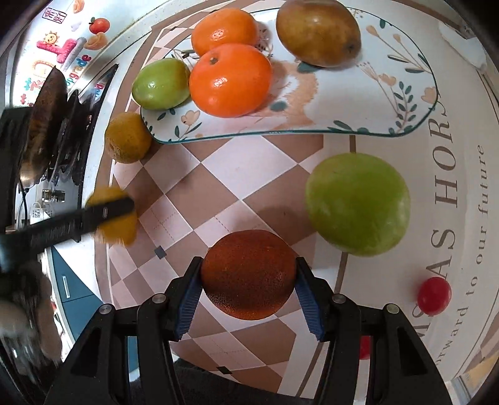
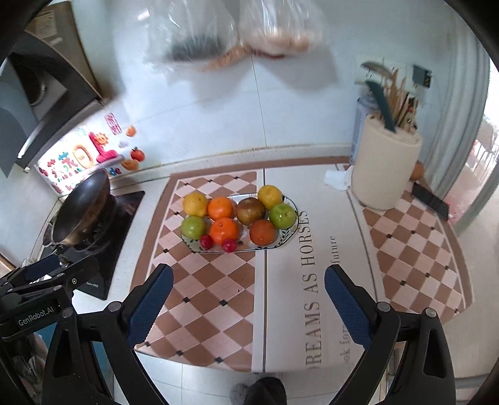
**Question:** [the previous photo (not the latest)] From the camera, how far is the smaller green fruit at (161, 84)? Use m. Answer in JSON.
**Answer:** {"result_m": 0.126}

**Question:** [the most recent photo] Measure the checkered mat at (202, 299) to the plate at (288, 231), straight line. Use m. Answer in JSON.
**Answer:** {"result_m": 0.234}

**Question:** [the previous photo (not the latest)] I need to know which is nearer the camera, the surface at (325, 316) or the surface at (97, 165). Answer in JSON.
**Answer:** {"result": "surface at (325, 316)"}

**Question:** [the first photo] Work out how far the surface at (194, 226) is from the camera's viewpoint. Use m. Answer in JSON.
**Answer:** {"result_m": 0.166}

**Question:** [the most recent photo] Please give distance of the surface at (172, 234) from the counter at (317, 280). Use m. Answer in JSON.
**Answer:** {"result_m": 0.374}

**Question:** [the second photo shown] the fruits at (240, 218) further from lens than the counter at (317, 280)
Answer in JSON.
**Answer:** {"result": true}

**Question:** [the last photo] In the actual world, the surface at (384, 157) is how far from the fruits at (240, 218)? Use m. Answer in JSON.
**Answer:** {"result_m": 0.343}

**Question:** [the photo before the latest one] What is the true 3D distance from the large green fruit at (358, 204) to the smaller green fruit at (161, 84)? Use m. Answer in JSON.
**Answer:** {"result_m": 0.169}

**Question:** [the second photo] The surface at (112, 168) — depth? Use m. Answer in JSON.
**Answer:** {"result_m": 0.630}

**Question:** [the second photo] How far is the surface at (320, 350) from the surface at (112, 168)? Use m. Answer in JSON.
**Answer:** {"result_m": 0.886}

